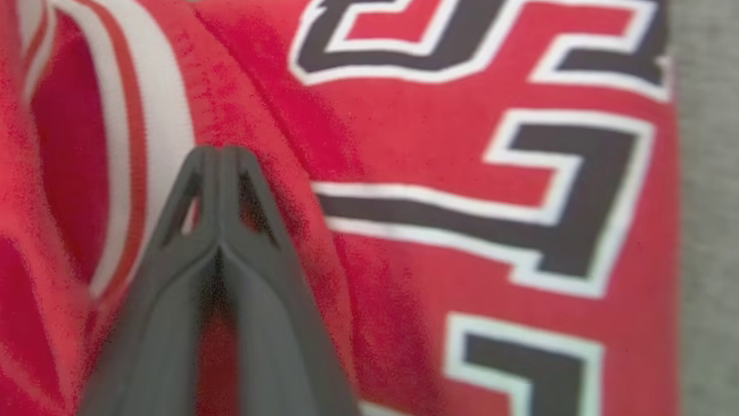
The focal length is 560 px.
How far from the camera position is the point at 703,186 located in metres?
0.110

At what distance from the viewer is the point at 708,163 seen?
0.111m

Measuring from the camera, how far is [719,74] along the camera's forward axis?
0.112 metres

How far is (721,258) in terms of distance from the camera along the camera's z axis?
0.109 m
